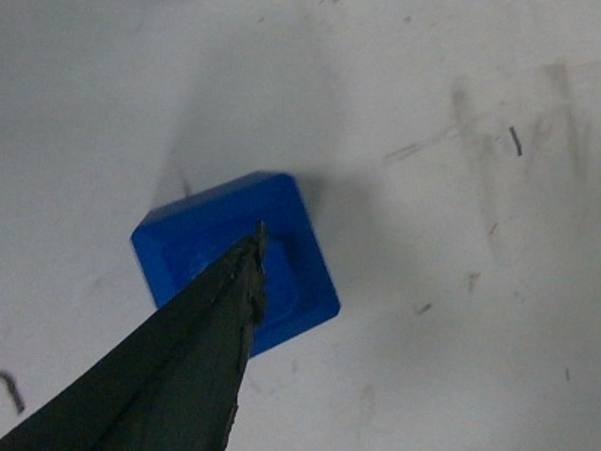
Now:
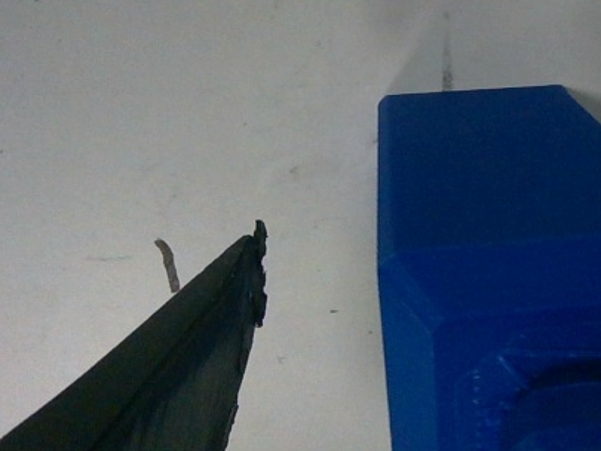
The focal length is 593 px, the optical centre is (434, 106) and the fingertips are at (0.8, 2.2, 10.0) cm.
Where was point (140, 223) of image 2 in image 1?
out of view
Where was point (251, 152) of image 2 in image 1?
[63, 278]
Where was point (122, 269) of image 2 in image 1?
out of view
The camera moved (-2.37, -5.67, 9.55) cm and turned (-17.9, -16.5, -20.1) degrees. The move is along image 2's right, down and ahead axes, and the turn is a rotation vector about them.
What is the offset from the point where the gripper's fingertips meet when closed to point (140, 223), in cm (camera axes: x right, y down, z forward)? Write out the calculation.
Same point in image 1: out of view, so can't triangulate
Estimated depth ≈ 14.4 cm
Right of the camera = (x - centre x) × depth / focal length = (140 - 434) × 14.4 / 593 = -7.1 cm
Down from the camera = (y - centre y) × depth / focal length = (223 - 106) × 14.4 / 593 = 2.8 cm
Offset = (right, down, depth) - fingertips = (-7.1, 2.8, 14.4) - (0.8, 2.2, 10.0) = (-7.9, 0.6, 4.4) cm
Is that point where the fingertips would close? no
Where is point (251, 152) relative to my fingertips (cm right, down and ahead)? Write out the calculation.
Same point in image 1: (63, 278)
Lens distortion: small
Without the rotation = (63, 278) rotated by (17.9, 16.5, 20.1) degrees = (269, -10)
Parallax in y = -10 - 152 = -162 px
Pixels from centre = -10 - 106 = -116 px
Depth = (focal length × move down - pixels from centre × move ahead) / parallax = (593 × (-5.67) - (-116) × 9.55) / (-162) = (-3362.31 - (-1107.8)) / (-162) = -2254.51 / (-162) = 13.9 cm
Right of the camera = (x - centre x) × depth / focal length = (251 - 434) × 13.9 / 593 = -4.3 cm
Down from the camera = (y - centre y) × depth / focal length = (152 - 106) × 13.9 / 593 = 1.1 cm
Offset = (right, down, depth) - fingertips = (-4.3, 1.1, 13.9) - (0.8, 2.2, 10.0) = (-5.1, -1.1, 3.9) cm
Is that point where the fingertips would close? no
